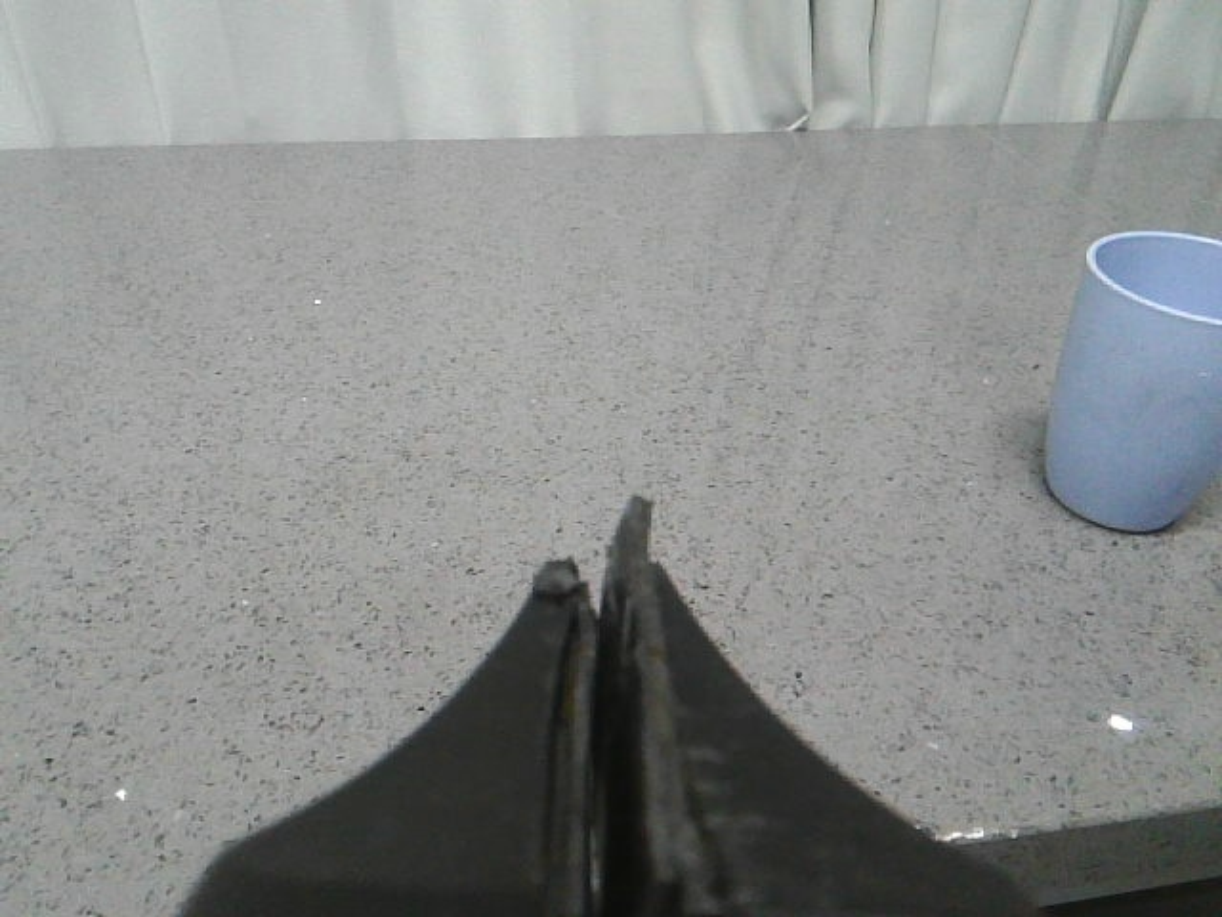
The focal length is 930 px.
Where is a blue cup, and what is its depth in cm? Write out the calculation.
Position in the image: (1135, 419)
Opposite edges: (1133, 232), (1133, 530)
Size in the image = 530 - 232 = 298 px
Real size ≈ 11.9 cm
Distance from the camera = focal length * real size / size in the image = 930 * 11.9 / 298 = 37.1 cm
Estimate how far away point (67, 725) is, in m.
0.30
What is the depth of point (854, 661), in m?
0.33
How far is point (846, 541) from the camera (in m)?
0.38
